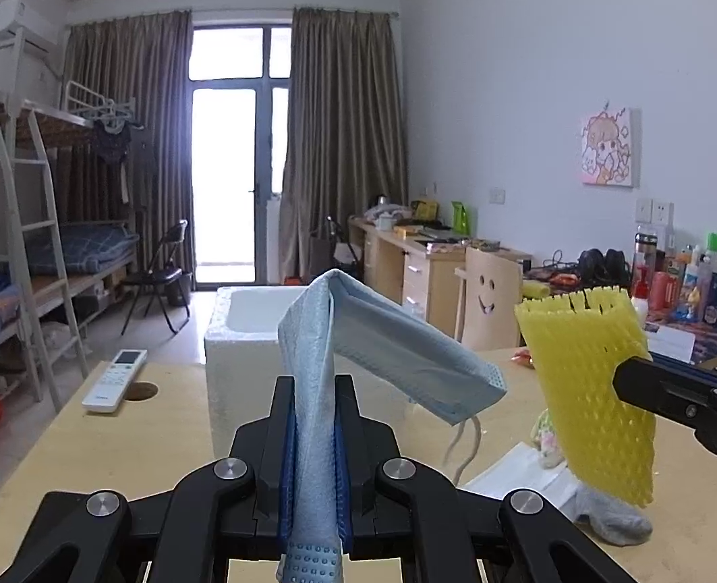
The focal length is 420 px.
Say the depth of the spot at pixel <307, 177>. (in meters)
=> 3.54 m
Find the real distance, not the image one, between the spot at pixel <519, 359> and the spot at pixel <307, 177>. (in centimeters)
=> 316 cm
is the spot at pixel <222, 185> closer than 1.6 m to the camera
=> no
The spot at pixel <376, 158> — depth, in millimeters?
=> 3642 mm
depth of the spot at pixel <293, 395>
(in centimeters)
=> 10 cm
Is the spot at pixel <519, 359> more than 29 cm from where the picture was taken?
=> yes
